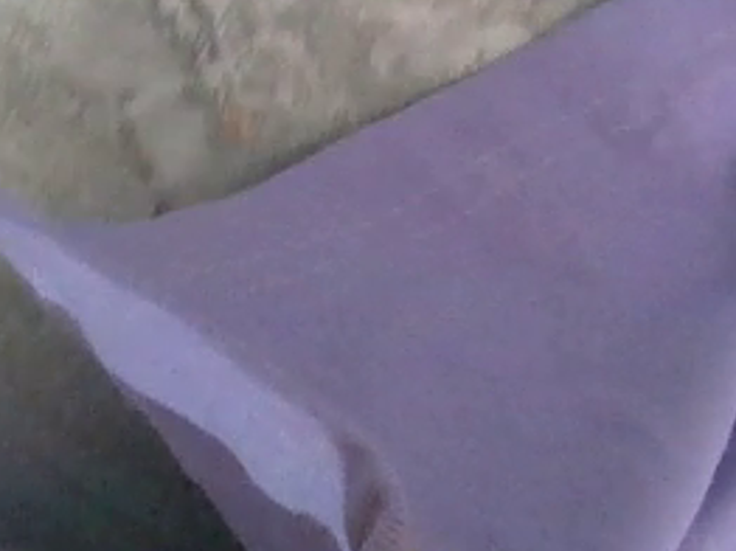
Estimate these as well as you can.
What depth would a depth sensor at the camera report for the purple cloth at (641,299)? About 199mm
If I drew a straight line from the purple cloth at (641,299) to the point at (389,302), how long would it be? About 47mm
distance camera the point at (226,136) About 183mm
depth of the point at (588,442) About 195mm
